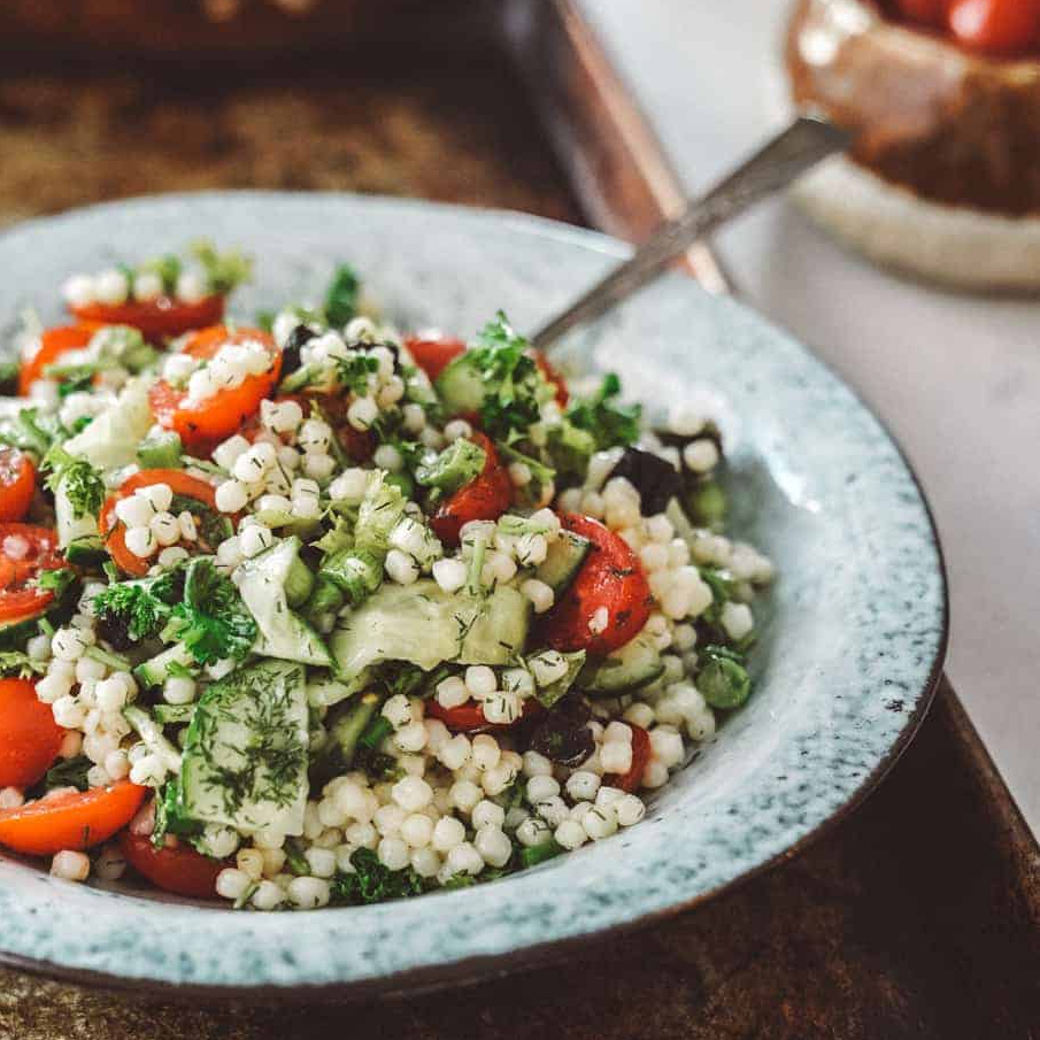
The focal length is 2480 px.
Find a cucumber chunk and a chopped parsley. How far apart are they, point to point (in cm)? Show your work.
Cucumber chunk: pixel (248, 752), depth ~ 52.0 cm
Chopped parsley: pixel (184, 611), depth ~ 52.6 cm
Offset across the image ~ 3.3 cm
Depth offset = 52.6 - 52.0 = 0.6 cm
Total distance = sqrt(offset across the image**2 + depth offset**2) = sqrt(3.3**2 + 0.6**2) = 3.4 cm
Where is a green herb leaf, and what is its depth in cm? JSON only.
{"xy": [507, 380], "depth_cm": 57.6}
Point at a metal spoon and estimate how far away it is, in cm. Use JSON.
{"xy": [705, 216], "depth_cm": 67.7}
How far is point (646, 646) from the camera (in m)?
0.559
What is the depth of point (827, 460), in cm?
59.4
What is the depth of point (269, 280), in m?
0.670
